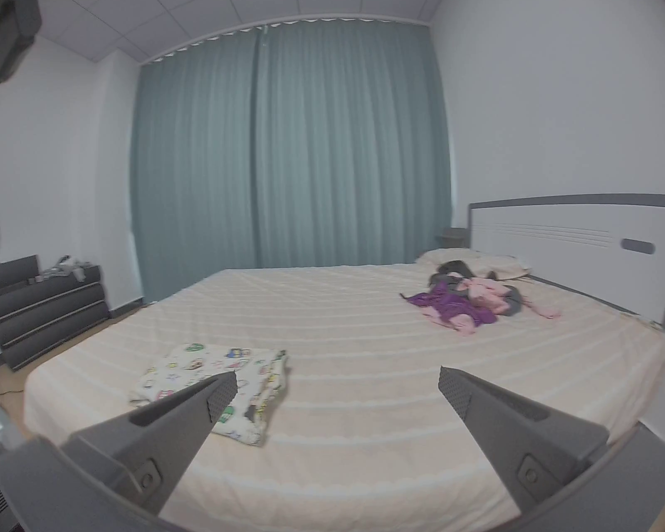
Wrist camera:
Query: Between the surface at (208,231) and the surface at (477,402), which is further from where the shot was taken?
1) the surface at (208,231) 2) the surface at (477,402)
Result: 1) the surface at (208,231)
Query: Which one is farther, camera-wise: the surface at (326,233) or the surface at (408,419)?
1) the surface at (326,233) 2) the surface at (408,419)
Result: 1) the surface at (326,233)
Query: Find the distance between the surface at (229,246) and the camera.
1) 0.733 metres 2) 1.160 metres 3) 1.836 metres
Result: 3) 1.836 metres
Query: Which one is closer up, the surface at (230,305) or the surface at (489,134)?
1) the surface at (489,134) 2) the surface at (230,305)
Result: 2) the surface at (230,305)
Query: Find the distance between the surface at (208,231) and the surface at (229,246).
1) 0.450 metres 2) 0.261 metres
Result: 2) 0.261 metres
Query: Judging from the image, how far is the surface at (408,419) from the surface at (230,305)?
1) 0.784 metres 2) 0.196 metres 3) 0.391 metres 4) 0.098 metres
Result: 1) 0.784 metres
